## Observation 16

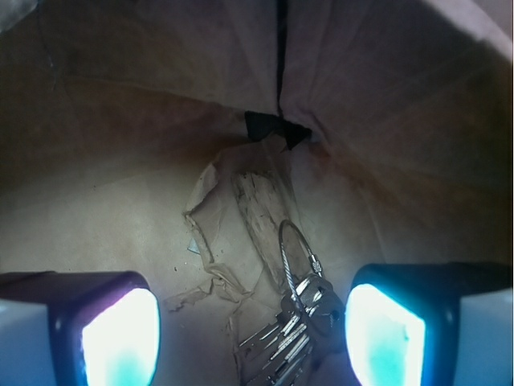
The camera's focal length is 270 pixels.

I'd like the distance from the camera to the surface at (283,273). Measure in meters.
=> 0.124m.
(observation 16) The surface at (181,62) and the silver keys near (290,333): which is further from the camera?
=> The silver keys near (290,333).
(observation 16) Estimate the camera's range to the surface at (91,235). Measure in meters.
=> 0.123m.
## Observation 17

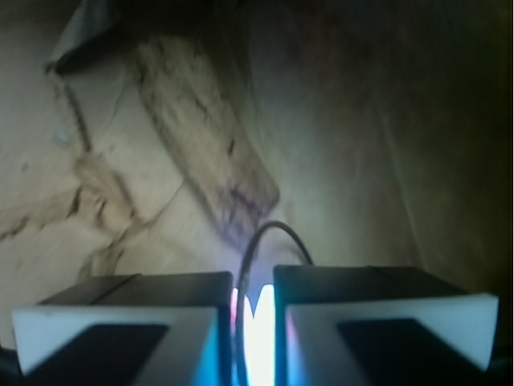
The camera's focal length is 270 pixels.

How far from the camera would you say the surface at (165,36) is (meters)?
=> 0.079m.
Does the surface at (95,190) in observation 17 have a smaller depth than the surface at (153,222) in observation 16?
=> Yes.
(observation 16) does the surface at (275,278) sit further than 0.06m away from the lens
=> Yes.
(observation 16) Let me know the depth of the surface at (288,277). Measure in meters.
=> 0.125m.
